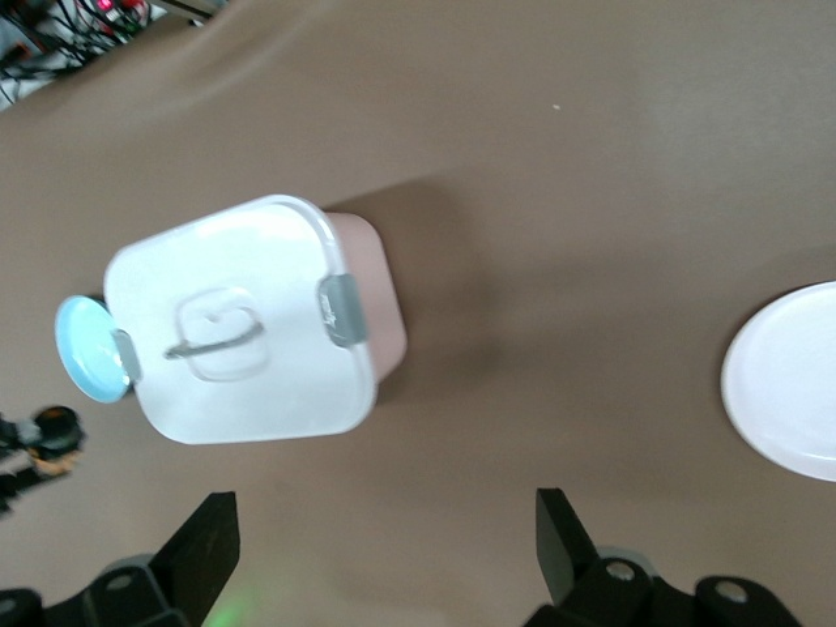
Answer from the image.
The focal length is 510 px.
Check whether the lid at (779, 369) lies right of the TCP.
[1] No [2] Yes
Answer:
[2] Yes
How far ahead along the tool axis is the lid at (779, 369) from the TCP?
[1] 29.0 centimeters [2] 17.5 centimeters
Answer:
[1] 29.0 centimeters
